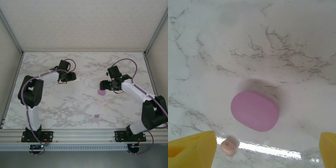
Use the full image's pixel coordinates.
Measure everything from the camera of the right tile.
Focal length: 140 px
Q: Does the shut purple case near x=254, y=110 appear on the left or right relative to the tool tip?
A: left
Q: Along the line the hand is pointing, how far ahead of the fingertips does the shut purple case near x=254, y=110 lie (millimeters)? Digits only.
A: 63
